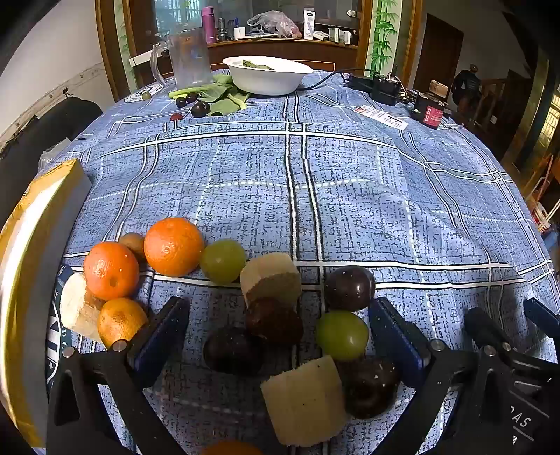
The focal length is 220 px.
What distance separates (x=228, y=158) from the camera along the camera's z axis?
188 millimetres

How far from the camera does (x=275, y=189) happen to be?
0.165m

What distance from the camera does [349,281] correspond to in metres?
0.097

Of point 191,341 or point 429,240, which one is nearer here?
point 191,341

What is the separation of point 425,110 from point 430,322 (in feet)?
1.176

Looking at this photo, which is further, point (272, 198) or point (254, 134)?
point (254, 134)

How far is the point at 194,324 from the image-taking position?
0.106 metres

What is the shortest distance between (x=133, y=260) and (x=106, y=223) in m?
0.088

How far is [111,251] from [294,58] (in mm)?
1073

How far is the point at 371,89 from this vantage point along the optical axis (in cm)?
32.2

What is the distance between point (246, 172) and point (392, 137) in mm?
193

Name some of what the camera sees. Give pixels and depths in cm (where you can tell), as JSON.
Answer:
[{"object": "clear jug", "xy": [189, 58]}, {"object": "yellow box", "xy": [31, 245]}, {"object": "blue checked tablecloth", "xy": [349, 196], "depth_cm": 15.8}, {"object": "green grape", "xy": [341, 334], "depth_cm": 8.6}, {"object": "white bowl", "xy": [267, 75], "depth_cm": 25.1}, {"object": "pale banana chunk", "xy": [304, 403], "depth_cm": 6.2}]

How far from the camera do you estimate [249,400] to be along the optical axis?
8.3cm

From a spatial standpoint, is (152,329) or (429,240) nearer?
(152,329)

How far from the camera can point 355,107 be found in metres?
0.290

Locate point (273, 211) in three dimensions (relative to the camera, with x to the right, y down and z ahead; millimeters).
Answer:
(-4, -17, 152)

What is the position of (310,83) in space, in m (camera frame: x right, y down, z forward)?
(0.065, -0.314, 0.358)

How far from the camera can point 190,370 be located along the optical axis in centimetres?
9.0
